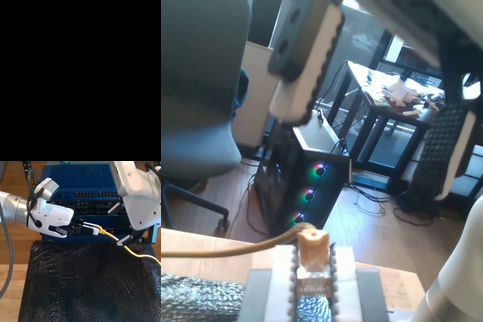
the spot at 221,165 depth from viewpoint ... 1.42 m
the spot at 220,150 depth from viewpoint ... 1.46 m
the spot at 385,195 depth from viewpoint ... 2.67 m
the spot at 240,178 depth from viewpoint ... 2.20 m
